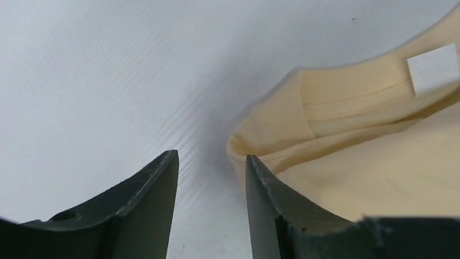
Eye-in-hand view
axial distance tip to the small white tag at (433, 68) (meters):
0.064
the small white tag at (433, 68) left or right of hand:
right
